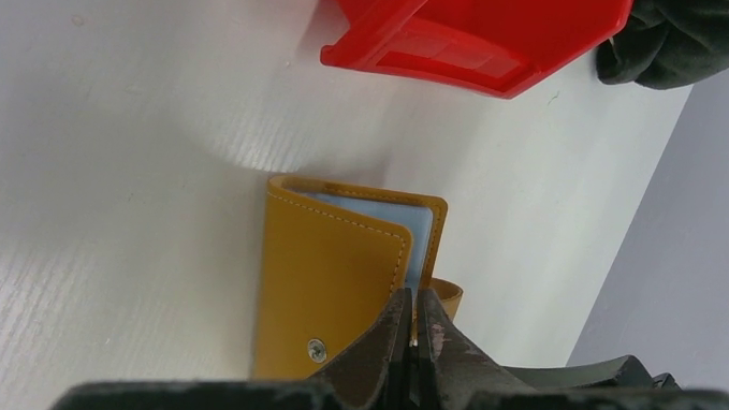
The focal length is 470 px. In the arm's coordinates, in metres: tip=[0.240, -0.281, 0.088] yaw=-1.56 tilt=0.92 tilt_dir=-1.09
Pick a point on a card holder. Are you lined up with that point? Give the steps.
Card holder: pixel (349, 234)
Where the gripper would land if it went straight down: (355, 269)
Error right in the picture ≈ 0.001 m
Error up in the picture ≈ 0.013 m
Picture right, in the arm's axes = (cos(yaw), sin(yaw)) = (cos(-1.56), sin(-1.56)) = (0.011, -1.000)
Picture up, in the arm's axes = (-sin(yaw), cos(yaw)) = (1.000, 0.011)
Move = error right * picture right + error up * picture up = 0.001 * (0.011, -1.000) + 0.013 * (1.000, 0.011) = (0.013, -0.001) m
Target = tip + move = (0.240, -0.281) + (0.013, -0.001) = (0.253, -0.282) m
Length of the move = sqrt(0.013^2 + (-0.001)^2) = 0.013 m
Lined up (within 0.02 m)? 0.013 < 0.02, so yes
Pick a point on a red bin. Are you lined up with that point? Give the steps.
Red bin: pixel (479, 48)
Where the gripper would land if it went straight down: (355, 269)
Error right in the picture ≈ 0.079 m
Error up in the picture ≈ 0.065 m
Picture right, in the arm's axes = (cos(yaw), sin(yaw)) = (cos(-1.56), sin(-1.56)) = (0.011, -1.000)
Picture up, in the arm's axes = (-sin(yaw), cos(yaw)) = (1.000, 0.011)
Move = error right * picture right + error up * picture up = 0.079 * (0.011, -1.000) + 0.065 * (1.000, 0.011) = (0.066, -0.078) m
Target = tip + move = (0.240, -0.281) + (0.066, -0.078) = (0.306, -0.359) m
Length of the move = sqrt(0.066^2 + (-0.078)^2) = 0.102 m
Lined up (within 0.02 m)? 0.102 >= 0.02, so no
